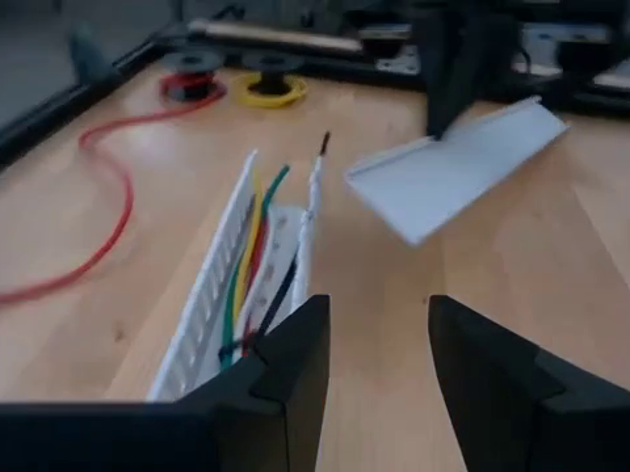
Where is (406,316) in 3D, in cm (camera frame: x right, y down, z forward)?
(5.5, 4.8, 25.2)

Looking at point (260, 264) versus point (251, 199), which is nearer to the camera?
point (260, 264)

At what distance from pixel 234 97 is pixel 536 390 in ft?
1.537

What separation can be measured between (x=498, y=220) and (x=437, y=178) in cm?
10.7

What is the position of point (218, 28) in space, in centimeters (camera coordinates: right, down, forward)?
(-13.4, -29.3, 60.8)

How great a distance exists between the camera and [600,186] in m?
0.381

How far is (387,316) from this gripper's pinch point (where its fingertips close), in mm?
148

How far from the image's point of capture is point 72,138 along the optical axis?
39.3 centimetres

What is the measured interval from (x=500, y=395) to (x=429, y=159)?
0.216 metres

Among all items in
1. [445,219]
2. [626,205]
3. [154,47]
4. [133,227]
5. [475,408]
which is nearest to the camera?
[475,408]

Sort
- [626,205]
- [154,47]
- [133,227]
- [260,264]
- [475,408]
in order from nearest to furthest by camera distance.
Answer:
[475,408], [260,264], [133,227], [626,205], [154,47]

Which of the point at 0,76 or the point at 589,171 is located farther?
the point at 0,76

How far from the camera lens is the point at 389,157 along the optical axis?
0.246m

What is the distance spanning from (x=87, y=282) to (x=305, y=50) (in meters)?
0.426

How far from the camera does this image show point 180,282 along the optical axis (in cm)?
26.5

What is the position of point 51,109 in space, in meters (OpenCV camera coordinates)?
(-0.233, -0.113, 0.394)

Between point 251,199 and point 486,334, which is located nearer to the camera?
point 486,334

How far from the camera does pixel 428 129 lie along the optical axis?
274 mm

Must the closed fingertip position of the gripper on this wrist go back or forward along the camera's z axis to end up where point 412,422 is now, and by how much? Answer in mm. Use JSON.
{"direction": "forward", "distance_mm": 92}

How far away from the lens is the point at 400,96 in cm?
51.6

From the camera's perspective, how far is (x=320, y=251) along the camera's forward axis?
294 mm

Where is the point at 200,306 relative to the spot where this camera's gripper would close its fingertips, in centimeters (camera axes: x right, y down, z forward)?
(-7.3, 1.4, 9.9)

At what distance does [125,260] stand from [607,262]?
0.337 m

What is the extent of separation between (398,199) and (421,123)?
264 millimetres

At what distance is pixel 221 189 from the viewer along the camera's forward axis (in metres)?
0.345

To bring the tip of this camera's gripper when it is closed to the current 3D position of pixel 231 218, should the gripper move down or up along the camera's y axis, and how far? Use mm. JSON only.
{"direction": "up", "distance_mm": 30}

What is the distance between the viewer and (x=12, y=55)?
245.2cm
